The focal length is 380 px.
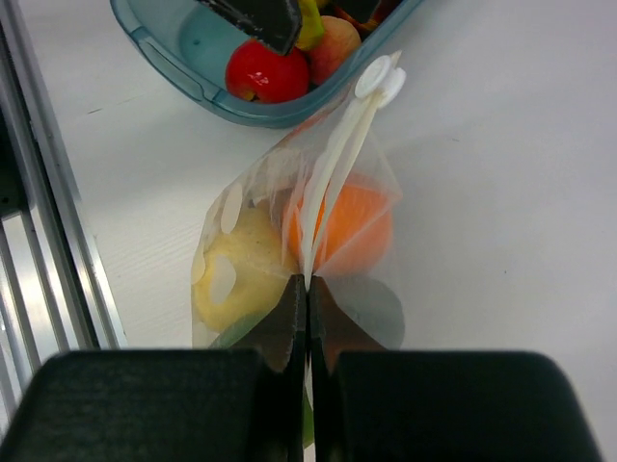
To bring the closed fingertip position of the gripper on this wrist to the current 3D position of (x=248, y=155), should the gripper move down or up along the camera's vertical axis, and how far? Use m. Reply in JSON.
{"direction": "up", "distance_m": 0.104}

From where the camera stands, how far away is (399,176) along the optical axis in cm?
39.8

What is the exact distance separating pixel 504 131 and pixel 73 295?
0.481 metres

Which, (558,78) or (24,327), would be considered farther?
(558,78)

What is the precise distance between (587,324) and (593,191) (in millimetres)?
140

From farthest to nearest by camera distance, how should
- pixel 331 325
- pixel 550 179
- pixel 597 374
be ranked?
pixel 550 179 → pixel 597 374 → pixel 331 325

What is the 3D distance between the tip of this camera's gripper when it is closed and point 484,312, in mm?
286

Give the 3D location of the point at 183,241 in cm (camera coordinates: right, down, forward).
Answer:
(-13.1, 0.6, 38.4)

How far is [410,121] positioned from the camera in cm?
41.0

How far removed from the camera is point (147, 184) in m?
0.395

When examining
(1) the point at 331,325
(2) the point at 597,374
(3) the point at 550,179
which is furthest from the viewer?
(3) the point at 550,179

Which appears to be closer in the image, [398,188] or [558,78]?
[398,188]

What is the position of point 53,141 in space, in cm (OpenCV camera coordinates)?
(-28.0, -10.2, 40.4)

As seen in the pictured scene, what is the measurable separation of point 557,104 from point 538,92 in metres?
0.024

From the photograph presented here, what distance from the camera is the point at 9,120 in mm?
404

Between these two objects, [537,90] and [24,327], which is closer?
[24,327]

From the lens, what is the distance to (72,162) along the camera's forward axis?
399 millimetres

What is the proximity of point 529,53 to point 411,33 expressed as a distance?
136mm

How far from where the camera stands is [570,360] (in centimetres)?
36.2

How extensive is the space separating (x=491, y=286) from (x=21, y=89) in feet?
1.796

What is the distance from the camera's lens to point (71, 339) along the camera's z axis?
36.6 centimetres

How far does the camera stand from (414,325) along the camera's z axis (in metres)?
0.369

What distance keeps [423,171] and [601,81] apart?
232 millimetres

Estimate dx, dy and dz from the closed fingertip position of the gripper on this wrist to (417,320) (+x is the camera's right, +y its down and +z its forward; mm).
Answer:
(105, 64, 221)

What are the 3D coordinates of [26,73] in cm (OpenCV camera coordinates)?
(-32.1, -18.2, 42.0)

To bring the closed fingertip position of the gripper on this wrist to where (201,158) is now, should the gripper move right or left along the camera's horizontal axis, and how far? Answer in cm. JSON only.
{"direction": "left", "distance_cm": 11.6}

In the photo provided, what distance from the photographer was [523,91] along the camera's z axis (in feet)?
1.365
